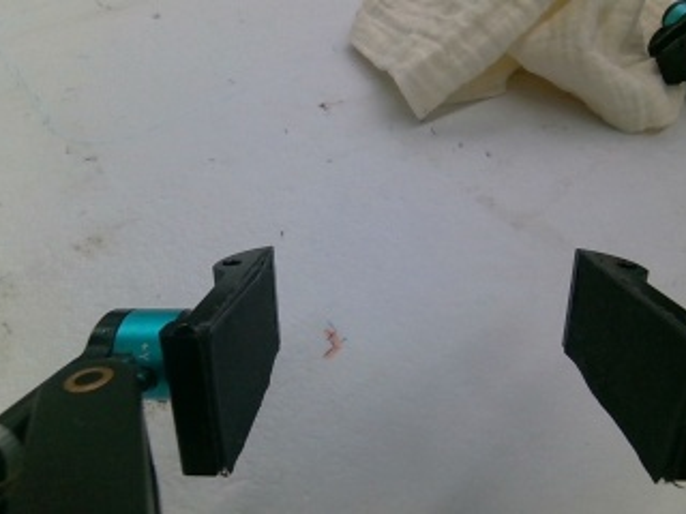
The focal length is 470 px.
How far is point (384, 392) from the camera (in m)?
0.151
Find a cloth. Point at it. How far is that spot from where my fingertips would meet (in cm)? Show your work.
Where the fingertips would meet: at (417, 287), depth: about 11.4 cm
Cloth: at (449, 46), depth: about 23.0 cm
Forward = object depth - fingertip depth = 23.0 - 11.4 = 11.6 cm
Right of the fingertips: about 2.6 cm
Down from the fingertips: about -11.2 cm
Distance = sqrt(forward^2 + right^2 + down^2) = sqrt(11.6^2 + 2.6^2 + (-11.2)^2) = 16.3 cm
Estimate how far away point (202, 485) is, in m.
0.133
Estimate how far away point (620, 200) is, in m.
0.209
